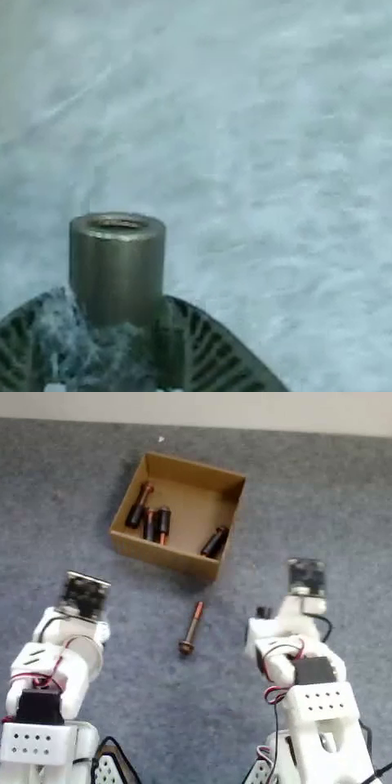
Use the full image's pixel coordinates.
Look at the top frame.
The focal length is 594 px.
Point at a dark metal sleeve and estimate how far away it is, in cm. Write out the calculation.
Position in the image: (117, 272)
Opposite edges: (69, 267), (162, 272)
Apparent size = sqrt((162 - 69)^2 + (272 - 267)^2) = 93 px
Real size ≈ 1.7 cm
Distance = focal length * real size / apparent size = 594 * 1.7 / 93 = 10.9 cm
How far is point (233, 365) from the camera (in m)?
0.103
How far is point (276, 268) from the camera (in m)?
0.166
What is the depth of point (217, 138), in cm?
17.6
